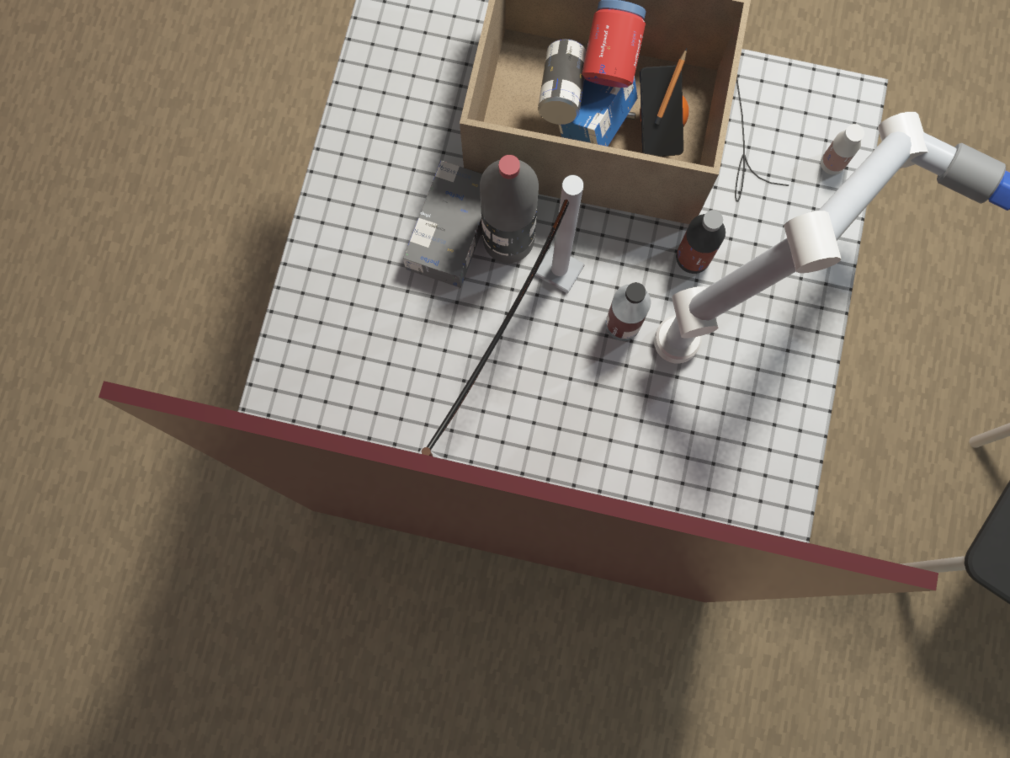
Query: Is distance camera to the box at column 447, row 226 smaller than 140 centimetres?
A) Yes
B) No
Result: B
Query: Tell me how far into the scene the bottle at column 628, row 311 sits, measured from the camera.
A) 119 centimetres
B) 167 centimetres
Result: B
Query: Is it the spot at pixel column 29, row 370 or the can at column 562, row 82 that's closer to the camera?
A) the can at column 562, row 82
B) the spot at pixel column 29, row 370
Result: A
Query: Is the distance from the camera to the spot at pixel column 675, row 120 smaller than the distance from the camera to the spot at pixel column 847, row 349?
A) No
B) Yes
Result: B
Query: Of the spot at pixel column 617, row 57 and the spot at pixel column 179, row 727, which sits deeper in the scene?
A) the spot at pixel column 179, row 727
B) the spot at pixel column 617, row 57
Result: A
